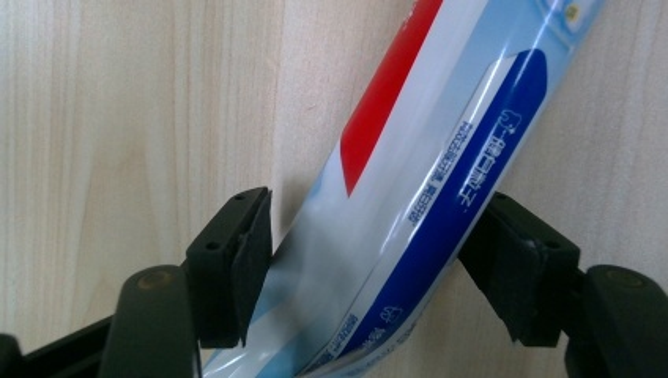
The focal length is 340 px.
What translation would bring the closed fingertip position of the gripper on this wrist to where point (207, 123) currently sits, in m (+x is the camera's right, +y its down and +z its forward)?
(-0.054, -0.030, 0.006)

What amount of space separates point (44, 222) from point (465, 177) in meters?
0.16

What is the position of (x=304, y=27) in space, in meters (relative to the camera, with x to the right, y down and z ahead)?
(-0.010, -0.053, 0.111)

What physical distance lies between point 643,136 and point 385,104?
0.08 metres

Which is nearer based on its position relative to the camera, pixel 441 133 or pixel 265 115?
pixel 441 133

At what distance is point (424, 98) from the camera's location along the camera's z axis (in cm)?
7.7

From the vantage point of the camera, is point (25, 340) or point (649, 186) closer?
point (649, 186)

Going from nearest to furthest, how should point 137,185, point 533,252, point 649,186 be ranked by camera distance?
point 533,252
point 649,186
point 137,185

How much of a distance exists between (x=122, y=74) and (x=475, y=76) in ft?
0.39

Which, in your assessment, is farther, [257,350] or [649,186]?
[649,186]

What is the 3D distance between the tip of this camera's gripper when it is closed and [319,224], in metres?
0.02

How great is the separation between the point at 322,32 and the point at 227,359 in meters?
0.10

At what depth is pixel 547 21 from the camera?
0.223 ft

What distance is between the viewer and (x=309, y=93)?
113 millimetres

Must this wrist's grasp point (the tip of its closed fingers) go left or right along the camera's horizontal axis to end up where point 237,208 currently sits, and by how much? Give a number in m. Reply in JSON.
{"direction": "left", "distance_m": 0.033}

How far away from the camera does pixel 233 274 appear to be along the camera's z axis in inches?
2.63

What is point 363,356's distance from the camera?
0.236 feet

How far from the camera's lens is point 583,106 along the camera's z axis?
0.10 m

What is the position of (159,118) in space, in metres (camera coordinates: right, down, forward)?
(-0.062, -0.025, 0.122)

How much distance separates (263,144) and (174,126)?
3.4 cm

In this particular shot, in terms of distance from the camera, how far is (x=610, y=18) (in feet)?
0.32

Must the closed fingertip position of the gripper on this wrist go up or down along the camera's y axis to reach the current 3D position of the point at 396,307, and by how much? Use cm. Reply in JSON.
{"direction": "down", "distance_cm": 1.9}

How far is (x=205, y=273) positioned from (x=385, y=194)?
0.139 feet

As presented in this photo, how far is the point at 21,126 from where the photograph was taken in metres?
0.13

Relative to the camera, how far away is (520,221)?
0.07 metres

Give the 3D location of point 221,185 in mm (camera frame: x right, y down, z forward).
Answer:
(-40, -2, 121)

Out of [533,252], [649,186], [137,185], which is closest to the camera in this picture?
[533,252]
